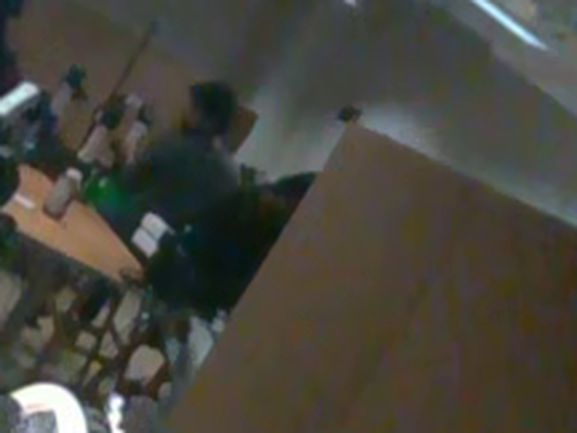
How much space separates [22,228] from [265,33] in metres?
0.709

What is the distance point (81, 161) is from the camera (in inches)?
75.59

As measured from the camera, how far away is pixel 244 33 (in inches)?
78.25

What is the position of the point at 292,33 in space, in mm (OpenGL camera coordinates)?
(4, 418, -2018)

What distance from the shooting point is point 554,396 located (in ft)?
5.010

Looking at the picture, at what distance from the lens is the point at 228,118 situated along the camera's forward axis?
2.006 meters

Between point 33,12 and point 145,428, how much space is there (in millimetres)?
1874

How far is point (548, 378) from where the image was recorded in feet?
5.026

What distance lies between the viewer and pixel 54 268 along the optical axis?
76.00 inches

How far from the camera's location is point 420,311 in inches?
61.84

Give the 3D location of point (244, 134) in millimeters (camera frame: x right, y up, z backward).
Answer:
(-106, 186, -2018)

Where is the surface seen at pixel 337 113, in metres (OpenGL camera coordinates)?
(0.103, 0.236, -2.056)

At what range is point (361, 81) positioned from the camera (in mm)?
2066

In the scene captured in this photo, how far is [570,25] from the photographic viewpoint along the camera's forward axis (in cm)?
307.7
